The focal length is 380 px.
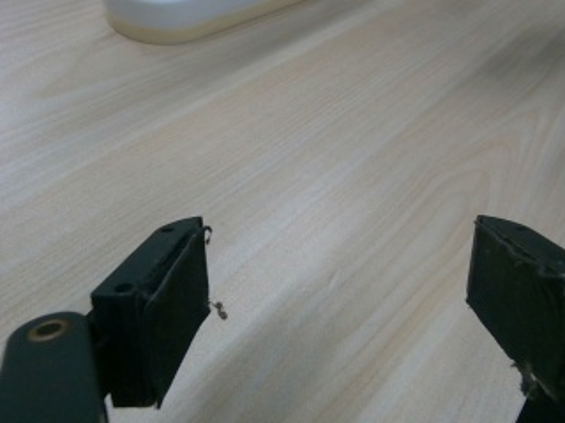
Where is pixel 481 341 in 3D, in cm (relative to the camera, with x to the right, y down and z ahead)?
(7.6, 4.9, 14.0)

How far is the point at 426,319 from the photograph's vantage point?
0.143 meters

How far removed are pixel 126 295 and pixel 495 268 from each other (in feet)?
0.239

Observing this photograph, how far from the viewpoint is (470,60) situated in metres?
0.253

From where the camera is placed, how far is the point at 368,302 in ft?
0.475

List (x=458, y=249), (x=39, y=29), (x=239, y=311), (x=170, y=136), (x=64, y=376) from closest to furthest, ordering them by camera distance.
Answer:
(x=64, y=376), (x=239, y=311), (x=458, y=249), (x=170, y=136), (x=39, y=29)

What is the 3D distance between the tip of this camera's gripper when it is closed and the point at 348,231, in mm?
51

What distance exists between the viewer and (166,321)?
0.074m

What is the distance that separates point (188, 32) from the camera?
22.1 centimetres

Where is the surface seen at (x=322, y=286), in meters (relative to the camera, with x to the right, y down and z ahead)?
(0.016, 0.029, 0.147)

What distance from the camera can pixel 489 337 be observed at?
0.141 m

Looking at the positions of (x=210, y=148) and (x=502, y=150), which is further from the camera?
(x=502, y=150)

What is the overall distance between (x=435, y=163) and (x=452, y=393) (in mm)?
111

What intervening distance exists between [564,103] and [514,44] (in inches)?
2.63

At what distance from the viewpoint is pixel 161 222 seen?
0.157 m

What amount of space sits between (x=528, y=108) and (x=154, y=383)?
257mm

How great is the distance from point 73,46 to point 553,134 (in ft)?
0.915

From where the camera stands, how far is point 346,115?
0.677 ft

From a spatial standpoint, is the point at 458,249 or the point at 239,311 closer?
the point at 239,311

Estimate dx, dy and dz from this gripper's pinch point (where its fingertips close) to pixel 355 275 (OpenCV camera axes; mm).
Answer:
(12, 18, 38)

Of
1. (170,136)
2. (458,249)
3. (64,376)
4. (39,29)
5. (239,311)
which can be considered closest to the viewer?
(64,376)

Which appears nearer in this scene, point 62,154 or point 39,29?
point 62,154

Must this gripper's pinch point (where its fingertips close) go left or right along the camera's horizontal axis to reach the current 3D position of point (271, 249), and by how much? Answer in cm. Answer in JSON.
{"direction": "left", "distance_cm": 2.2}

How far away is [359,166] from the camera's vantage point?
0.608ft

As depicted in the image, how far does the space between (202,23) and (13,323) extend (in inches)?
6.89

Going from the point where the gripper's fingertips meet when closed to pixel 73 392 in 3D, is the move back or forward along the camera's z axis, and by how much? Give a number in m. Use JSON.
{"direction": "back", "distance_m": 0.061}

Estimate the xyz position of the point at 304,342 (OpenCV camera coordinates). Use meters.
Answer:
(0.008, 0.046, 0.134)
